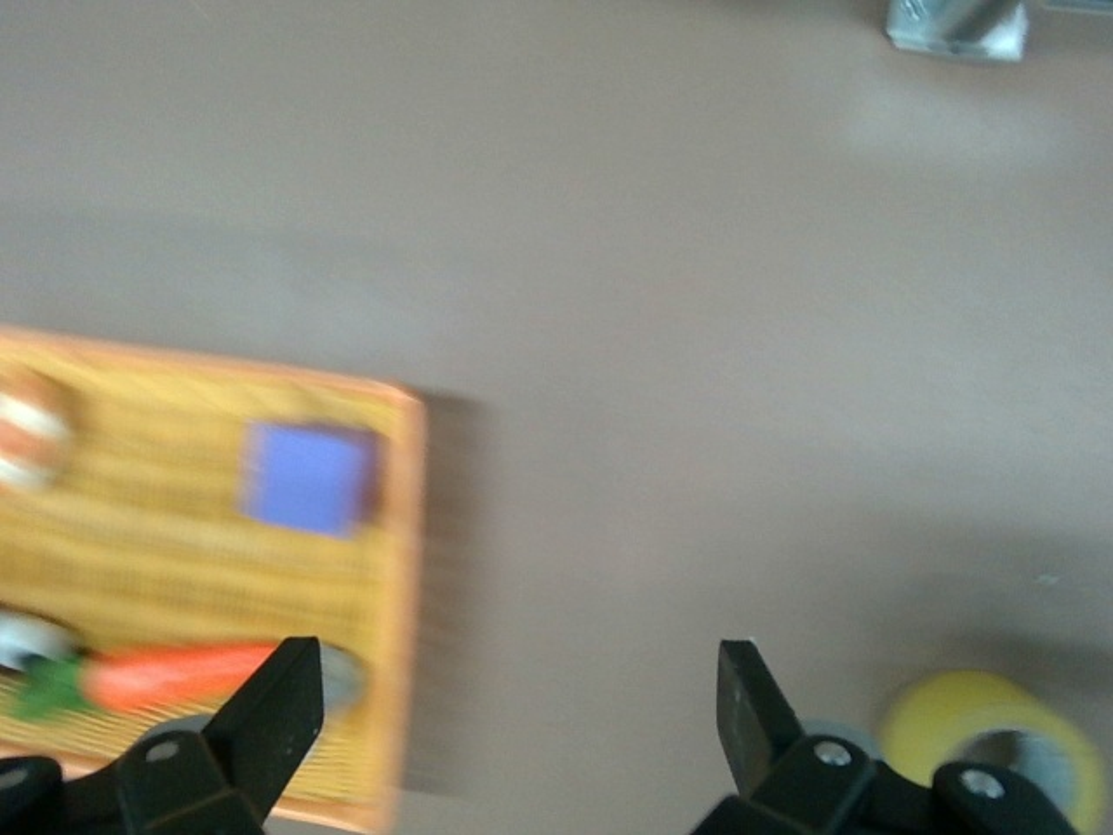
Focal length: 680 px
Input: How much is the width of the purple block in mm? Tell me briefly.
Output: About 72 millimetres.
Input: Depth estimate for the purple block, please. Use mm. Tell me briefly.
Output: Roughly 406 millimetres.
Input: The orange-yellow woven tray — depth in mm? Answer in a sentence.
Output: I'd estimate 483 millimetres.
